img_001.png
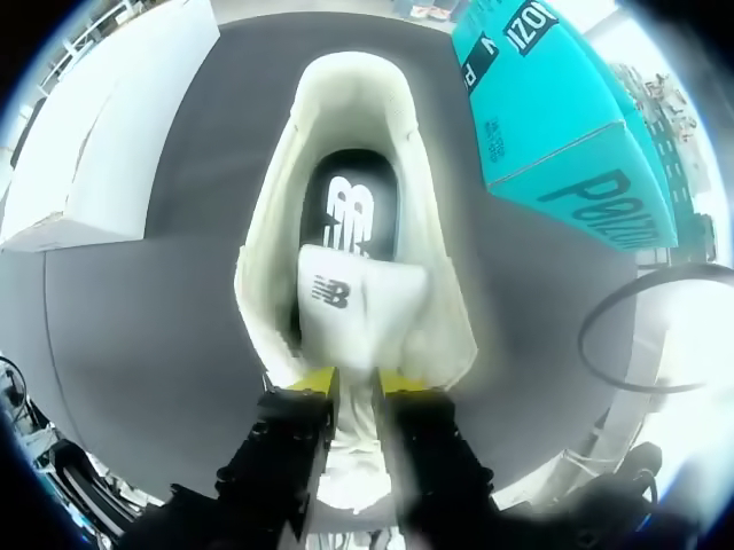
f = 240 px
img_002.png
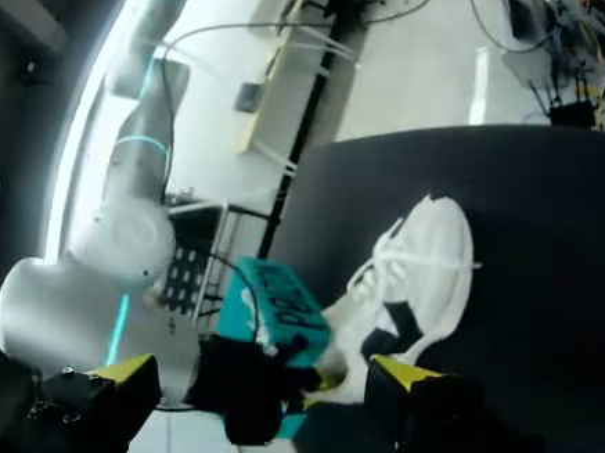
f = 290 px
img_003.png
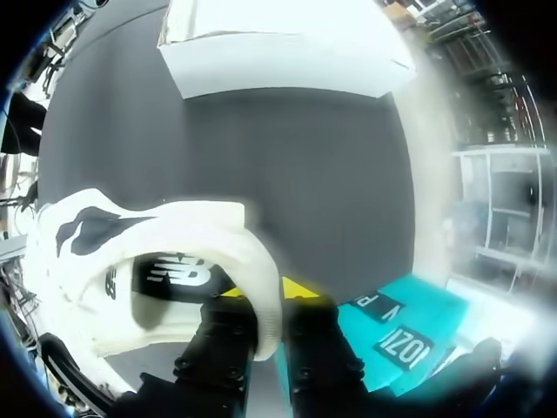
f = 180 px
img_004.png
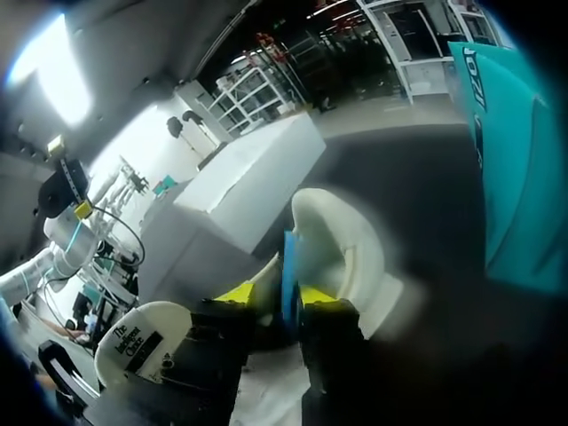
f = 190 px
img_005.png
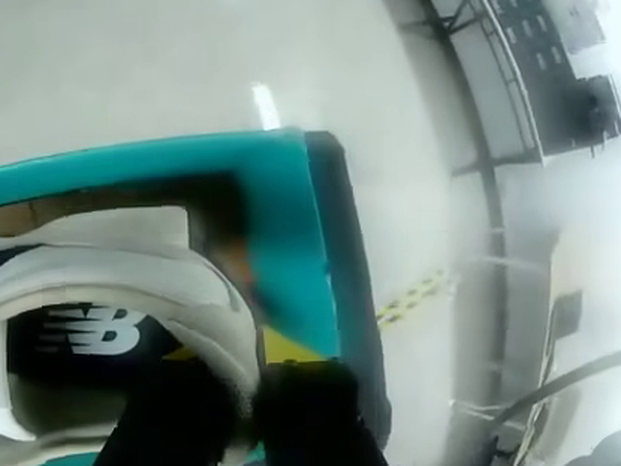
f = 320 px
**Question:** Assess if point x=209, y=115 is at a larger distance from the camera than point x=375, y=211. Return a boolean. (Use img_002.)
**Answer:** true

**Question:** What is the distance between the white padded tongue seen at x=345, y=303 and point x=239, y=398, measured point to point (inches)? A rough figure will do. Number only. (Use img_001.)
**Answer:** 5

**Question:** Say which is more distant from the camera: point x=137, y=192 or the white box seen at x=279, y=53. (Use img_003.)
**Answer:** point x=137, y=192

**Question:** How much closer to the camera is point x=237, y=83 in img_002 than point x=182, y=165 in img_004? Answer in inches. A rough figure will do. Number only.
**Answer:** 42

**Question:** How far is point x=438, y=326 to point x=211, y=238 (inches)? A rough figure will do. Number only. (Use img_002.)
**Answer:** 107

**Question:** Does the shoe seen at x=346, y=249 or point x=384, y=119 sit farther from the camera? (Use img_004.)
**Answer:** point x=384, y=119

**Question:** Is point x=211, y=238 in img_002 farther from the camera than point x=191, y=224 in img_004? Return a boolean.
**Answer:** true

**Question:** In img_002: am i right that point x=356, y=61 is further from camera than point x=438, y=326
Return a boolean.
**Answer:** true

